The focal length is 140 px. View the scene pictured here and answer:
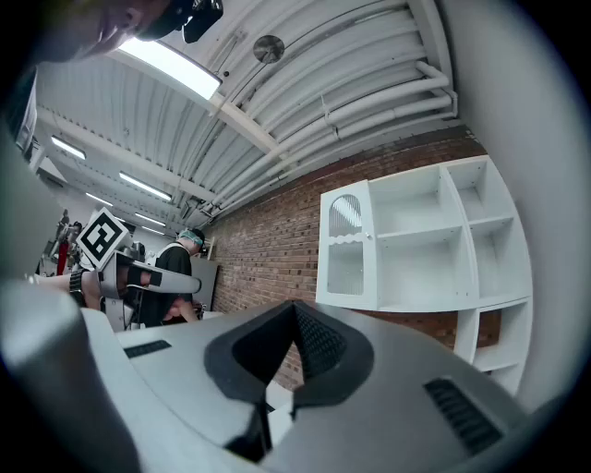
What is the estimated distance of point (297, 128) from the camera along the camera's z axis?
1.285 meters

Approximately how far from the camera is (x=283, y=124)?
4.229 feet

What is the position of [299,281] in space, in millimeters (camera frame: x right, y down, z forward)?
(25, 399, 1130)

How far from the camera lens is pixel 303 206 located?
1385 mm

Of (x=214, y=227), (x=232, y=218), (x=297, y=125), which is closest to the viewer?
(x=297, y=125)

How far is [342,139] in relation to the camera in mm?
1025

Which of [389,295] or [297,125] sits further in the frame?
[297,125]

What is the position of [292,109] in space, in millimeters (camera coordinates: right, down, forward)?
(-44, -1245, 1126)

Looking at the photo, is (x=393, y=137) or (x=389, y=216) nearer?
(x=389, y=216)

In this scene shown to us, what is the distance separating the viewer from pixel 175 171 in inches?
80.49

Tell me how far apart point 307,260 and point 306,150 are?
1.012 m

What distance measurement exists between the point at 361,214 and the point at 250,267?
1.407 m

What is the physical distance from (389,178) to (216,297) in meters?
2.618

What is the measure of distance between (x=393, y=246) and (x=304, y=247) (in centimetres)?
71.8

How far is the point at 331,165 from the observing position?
132.3cm

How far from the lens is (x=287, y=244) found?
135.5 centimetres

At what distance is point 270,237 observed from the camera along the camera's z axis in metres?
1.564

